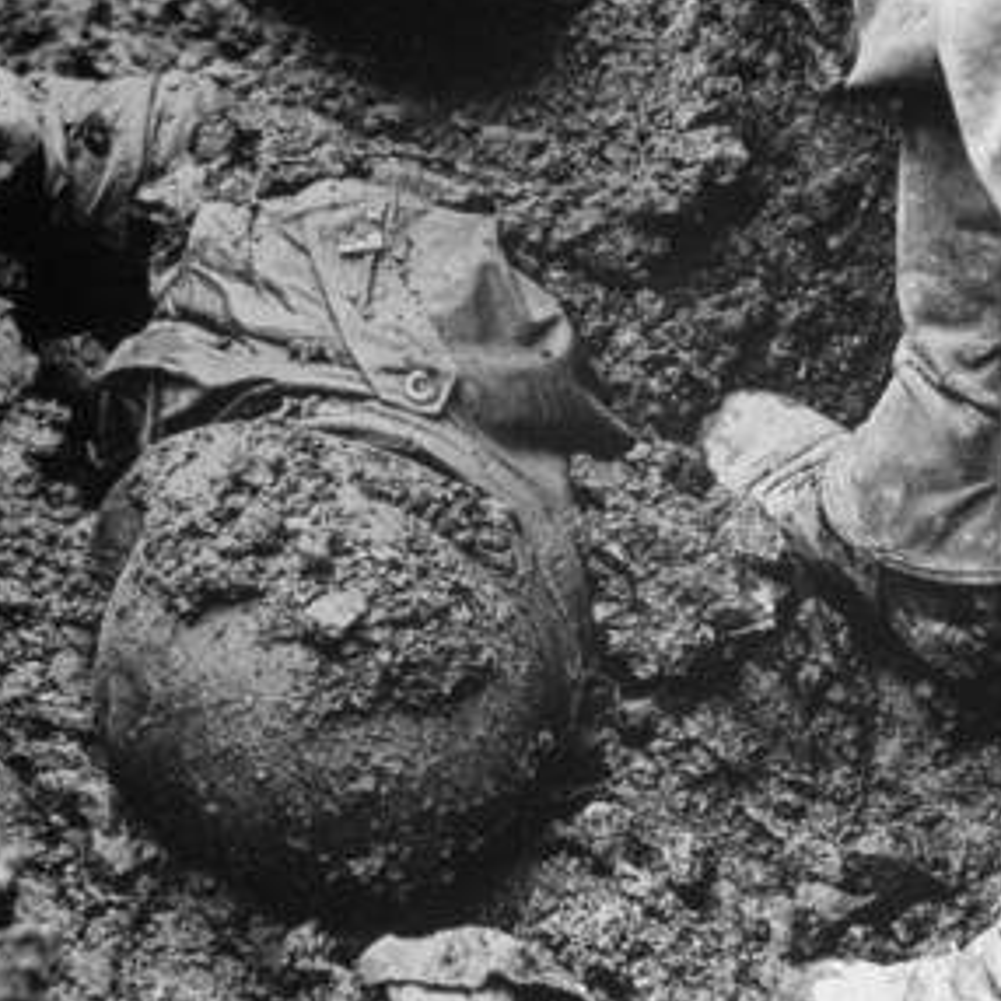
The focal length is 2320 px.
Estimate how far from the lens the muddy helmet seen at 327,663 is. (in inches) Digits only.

45.3

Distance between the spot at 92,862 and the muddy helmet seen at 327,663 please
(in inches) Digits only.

6.6

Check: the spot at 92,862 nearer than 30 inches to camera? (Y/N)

N

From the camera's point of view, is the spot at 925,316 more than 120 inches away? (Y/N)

N

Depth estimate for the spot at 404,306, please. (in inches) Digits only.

51.6

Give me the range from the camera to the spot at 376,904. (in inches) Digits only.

46.1

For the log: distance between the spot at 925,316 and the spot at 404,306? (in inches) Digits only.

11.5

